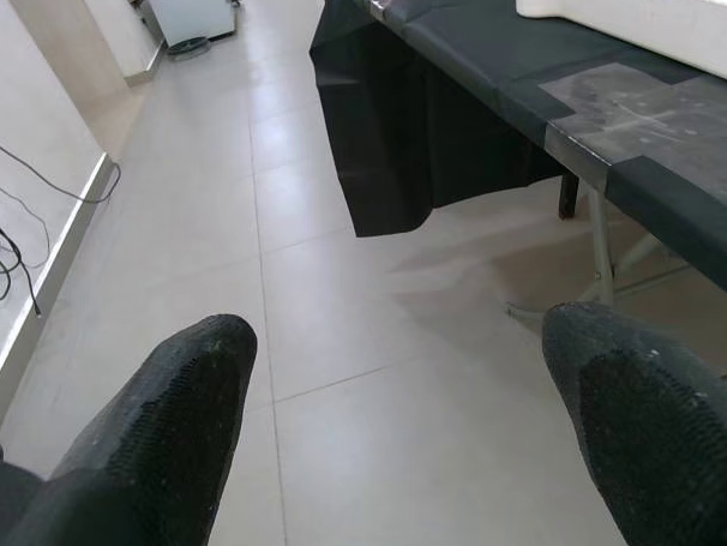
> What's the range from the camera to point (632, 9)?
34.2cm.
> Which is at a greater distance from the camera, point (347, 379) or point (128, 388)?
point (347, 379)
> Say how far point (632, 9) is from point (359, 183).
61.3cm or so.
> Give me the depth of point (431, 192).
Around 94.4cm.
